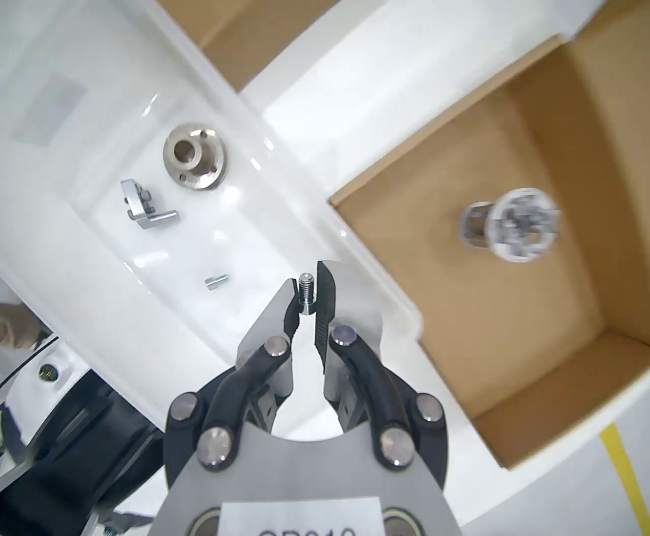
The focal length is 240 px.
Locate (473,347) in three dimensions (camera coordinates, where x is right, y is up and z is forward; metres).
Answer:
(0.168, -0.097, 0.265)

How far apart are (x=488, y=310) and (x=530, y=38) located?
27.0cm

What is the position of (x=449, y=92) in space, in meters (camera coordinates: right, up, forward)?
(0.118, 0.155, 0.218)

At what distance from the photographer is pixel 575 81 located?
6.32 inches

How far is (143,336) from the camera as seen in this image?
256mm

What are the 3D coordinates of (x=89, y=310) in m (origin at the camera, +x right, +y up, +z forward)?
(-0.251, -0.055, 0.250)

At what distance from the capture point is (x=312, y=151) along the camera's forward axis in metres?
0.23

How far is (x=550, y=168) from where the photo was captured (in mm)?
223

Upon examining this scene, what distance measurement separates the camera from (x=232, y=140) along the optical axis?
22.4 cm

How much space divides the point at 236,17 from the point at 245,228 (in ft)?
0.52

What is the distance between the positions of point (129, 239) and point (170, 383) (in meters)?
0.16

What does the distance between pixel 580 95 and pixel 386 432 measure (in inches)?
10.48

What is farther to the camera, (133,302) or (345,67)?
(133,302)

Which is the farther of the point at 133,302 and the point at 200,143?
the point at 133,302

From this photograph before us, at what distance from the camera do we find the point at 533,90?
7.53 inches

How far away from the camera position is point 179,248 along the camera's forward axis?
24.1cm

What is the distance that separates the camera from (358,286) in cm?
10.4

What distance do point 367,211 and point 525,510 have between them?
52.8 centimetres

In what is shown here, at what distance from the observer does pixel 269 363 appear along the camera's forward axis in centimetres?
7.8

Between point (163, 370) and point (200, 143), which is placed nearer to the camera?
point (200, 143)

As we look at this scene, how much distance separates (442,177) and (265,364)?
23.3 cm
